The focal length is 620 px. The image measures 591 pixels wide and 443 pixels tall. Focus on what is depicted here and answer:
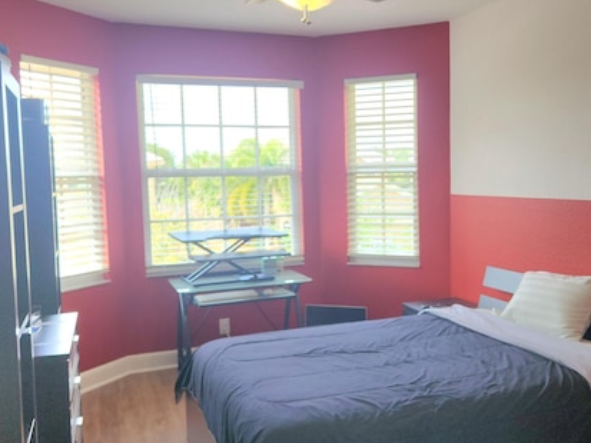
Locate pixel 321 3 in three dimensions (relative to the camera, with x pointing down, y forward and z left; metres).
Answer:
(-1.03, 2.96, -0.13)

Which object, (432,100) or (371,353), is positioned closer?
(371,353)

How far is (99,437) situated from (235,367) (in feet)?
4.15

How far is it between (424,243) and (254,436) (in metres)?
2.94

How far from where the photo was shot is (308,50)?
16.8 feet

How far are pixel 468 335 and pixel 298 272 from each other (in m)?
2.10

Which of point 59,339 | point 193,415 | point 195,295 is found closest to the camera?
point 59,339

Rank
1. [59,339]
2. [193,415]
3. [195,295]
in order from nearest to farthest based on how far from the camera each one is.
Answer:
[59,339]
[193,415]
[195,295]

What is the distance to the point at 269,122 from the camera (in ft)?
16.8

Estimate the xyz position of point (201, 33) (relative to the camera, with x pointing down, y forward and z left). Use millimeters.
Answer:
(-1439, 4862, 714)

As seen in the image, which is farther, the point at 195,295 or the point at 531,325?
the point at 195,295

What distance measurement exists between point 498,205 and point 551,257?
0.62 meters

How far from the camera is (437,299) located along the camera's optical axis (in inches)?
190

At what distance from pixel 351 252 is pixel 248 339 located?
1981 millimetres

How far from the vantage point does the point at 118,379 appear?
4.70 m

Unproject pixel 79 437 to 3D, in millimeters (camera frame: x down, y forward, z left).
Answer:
(1016, 3009, 1005)

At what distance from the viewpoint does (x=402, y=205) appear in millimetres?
4971

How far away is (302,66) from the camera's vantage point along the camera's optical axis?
16.8ft

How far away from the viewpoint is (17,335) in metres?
1.68

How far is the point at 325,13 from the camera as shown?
438cm

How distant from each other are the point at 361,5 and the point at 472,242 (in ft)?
6.15

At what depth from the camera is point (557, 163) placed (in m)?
3.70

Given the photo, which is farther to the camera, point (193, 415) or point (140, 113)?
point (140, 113)
